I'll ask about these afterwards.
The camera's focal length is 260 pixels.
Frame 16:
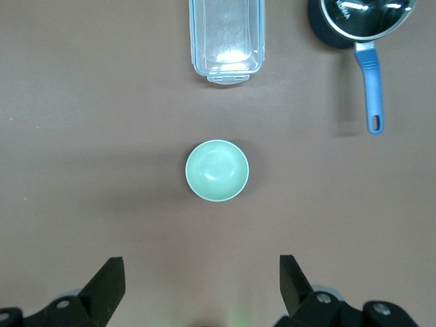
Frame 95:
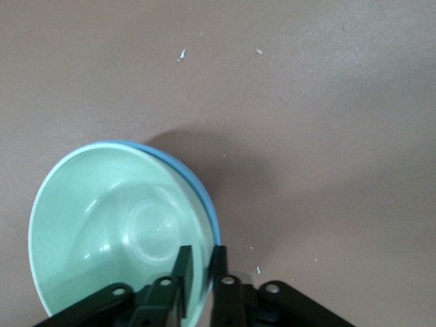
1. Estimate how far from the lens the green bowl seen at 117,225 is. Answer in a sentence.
It's roughly 202 millimetres from the lens.
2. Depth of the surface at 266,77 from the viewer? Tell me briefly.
192 millimetres or so.
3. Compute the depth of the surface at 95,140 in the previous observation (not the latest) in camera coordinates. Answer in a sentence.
Its depth is about 594 millimetres.
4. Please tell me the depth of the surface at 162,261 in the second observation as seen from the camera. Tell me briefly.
Looks like 202 millimetres.
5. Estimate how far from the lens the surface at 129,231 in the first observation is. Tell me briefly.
Somewhere near 636 millimetres.
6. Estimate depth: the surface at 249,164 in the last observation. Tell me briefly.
Roughly 205 millimetres from the viewpoint.
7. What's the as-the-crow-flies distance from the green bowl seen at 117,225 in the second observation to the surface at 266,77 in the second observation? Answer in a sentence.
My estimate is 159 millimetres.
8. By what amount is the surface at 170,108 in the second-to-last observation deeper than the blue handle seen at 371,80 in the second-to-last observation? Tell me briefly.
By about 94 millimetres.
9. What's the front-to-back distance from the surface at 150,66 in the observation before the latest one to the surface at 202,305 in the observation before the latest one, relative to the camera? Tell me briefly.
112 millimetres, approximately.
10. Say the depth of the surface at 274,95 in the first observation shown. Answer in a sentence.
The surface at 274,95 in the first observation shown sits about 571 millimetres away.
